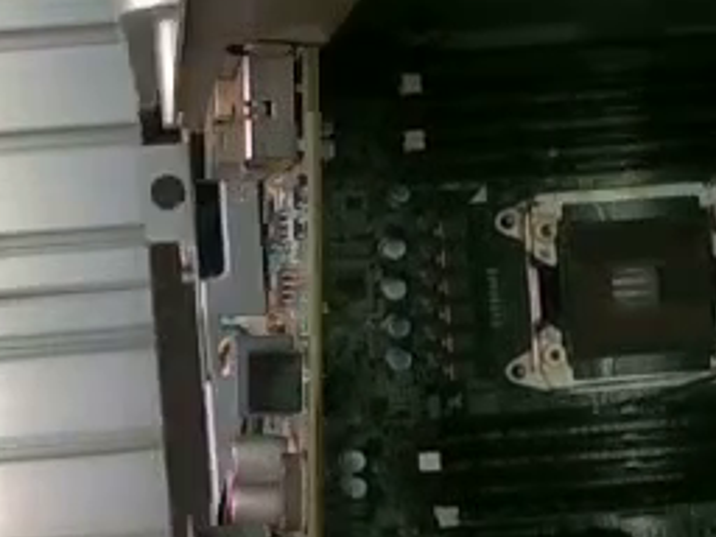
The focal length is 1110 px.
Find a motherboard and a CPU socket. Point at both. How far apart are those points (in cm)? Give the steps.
Motherboard: at (669, 468), depth: about 41.2 cm
CPU socket: at (639, 278), depth: about 41.1 cm
Offset in the image plane: about 7.2 cm
Depth offset = 41.2 - 41.1 = 0.1 cm
Straight-line distance = sqrt(offset in the image plane^2 + depth offset^2) = sqrt(7.2^2 + 0.1^2) = 7.2 cm
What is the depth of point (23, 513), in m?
0.429
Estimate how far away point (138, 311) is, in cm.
42.8
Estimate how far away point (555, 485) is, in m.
0.411
